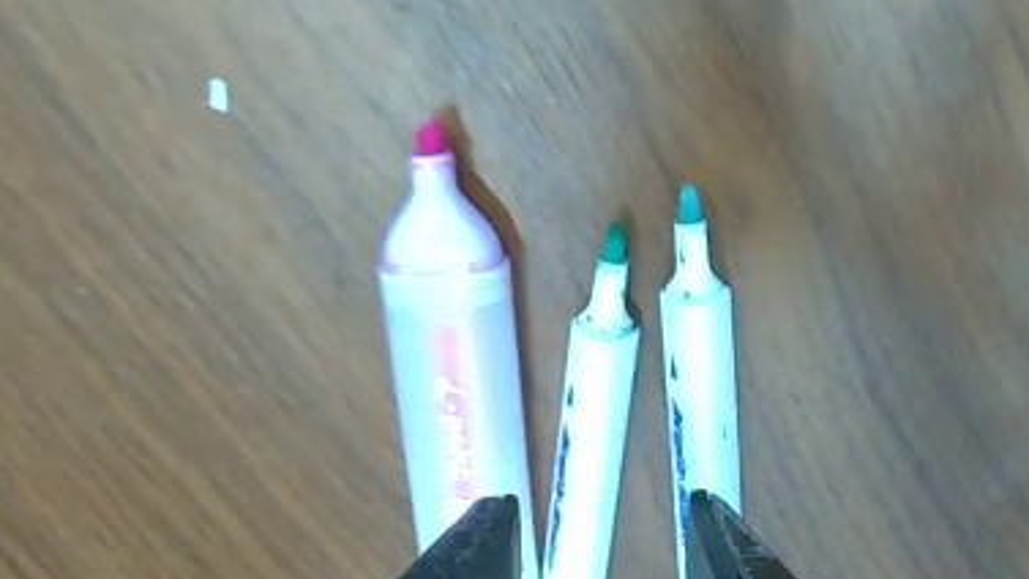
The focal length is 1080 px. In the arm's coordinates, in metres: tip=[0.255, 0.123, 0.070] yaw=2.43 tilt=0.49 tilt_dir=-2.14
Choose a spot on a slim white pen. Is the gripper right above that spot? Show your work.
Slim white pen: pixel (601, 337)
Going straight down, the gripper lands at: (624, 374)
Offset right in the picture ≈ -0.004 m
Offset up in the picture ≈ 0.007 m
Picture right, in the arm's axes = (cos(yaw), sin(yaw)) = (cos(2.43), sin(2.43)) = (-0.757, 0.653)
Picture up, in the arm's axes = (-sin(yaw), cos(yaw)) = (-0.653, -0.757)
Move = offset right * picture right + offset up * picture up = -0.004 * (-0.757, 0.653) + 0.007 * (-0.653, -0.757) = (-0.002, -0.008) m
Goal = tip + move = (0.255, 0.123) + (-0.002, -0.008) = (0.253, 0.115) m
Distance to move = sqrt((-0.002)^2 + (-0.008)^2) = 0.008 m
Lined up (within 0.02 m)? 0.008 < 0.02, so yes
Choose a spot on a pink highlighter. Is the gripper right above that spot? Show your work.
Pink highlighter: pixel (443, 263)
Going straight down, the gripper lands at: (624, 374)
Offset right in the picture ≈ -0.031 m
Offset up in the picture ≈ 0.022 m
Picture right, in the arm's axes = (cos(yaw), sin(yaw)) = (cos(2.43), sin(2.43)) = (-0.757, 0.653)
Picture up, in the arm's axes = (-sin(yaw), cos(yaw)) = (-0.653, -0.757)
Move = offset right * picture right + offset up * picture up = -0.031 * (-0.757, 0.653) + 0.022 * (-0.653, -0.757) = (0.009, -0.037) m
Goal = tip + move = (0.255, 0.123) + (0.009, -0.037) = (0.264, 0.086) m
Distance to move = sqrt(0.009^2 + (-0.037)^2) = 0.038 m
Lined up (within 0.02 m)? 0.038 >= 0.02, so no
